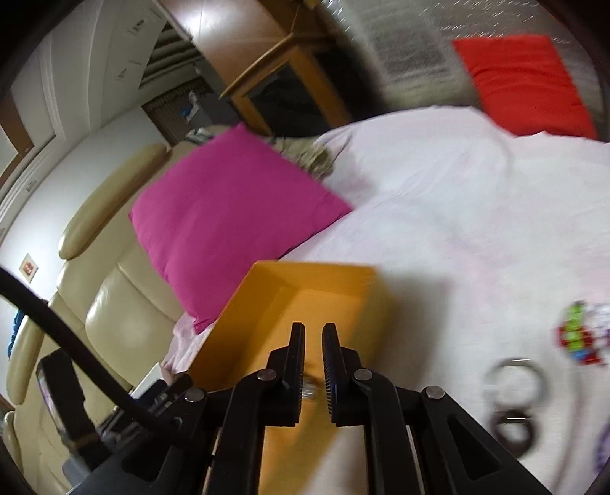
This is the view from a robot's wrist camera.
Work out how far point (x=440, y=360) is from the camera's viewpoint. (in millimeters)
Roughly 166 mm
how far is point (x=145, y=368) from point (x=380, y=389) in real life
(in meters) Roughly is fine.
Roughly 0.58 m
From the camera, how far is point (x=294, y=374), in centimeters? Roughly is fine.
Roughly 8 cm
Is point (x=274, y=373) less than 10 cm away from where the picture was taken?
Yes
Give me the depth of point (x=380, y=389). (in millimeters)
Roughly 65 mm
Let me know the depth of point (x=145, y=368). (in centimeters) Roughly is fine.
Roughly 42 cm
